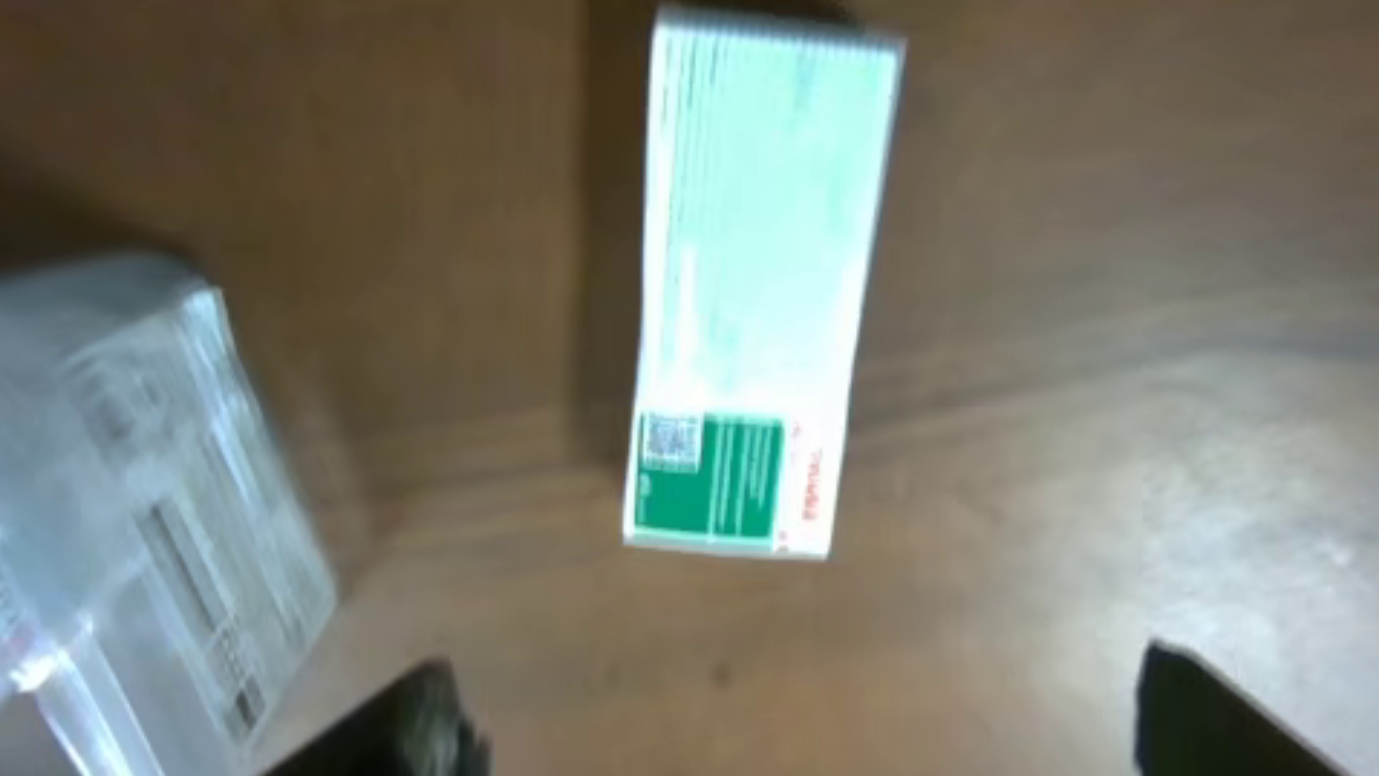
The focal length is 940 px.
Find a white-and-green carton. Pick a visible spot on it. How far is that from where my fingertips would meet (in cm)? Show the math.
Where the fingertips would meet: at (762, 712), depth ≈ 9.5 cm
White-and-green carton: at (777, 87), depth ≈ 19.7 cm
Forward = object depth − fingertip depth = 19.7 − 9.5 = 10.2 cm
Right of the fingertips ≈ 0.3 cm
Down from the fingertips ≈ -9.4 cm
Straight-line distance = √(forward² + right² + down²) = √(10.2² + 0.3² + (-9.4)²) = 13.9 cm
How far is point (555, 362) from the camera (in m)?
0.242
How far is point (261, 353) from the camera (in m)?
0.239
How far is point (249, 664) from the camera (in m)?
0.210
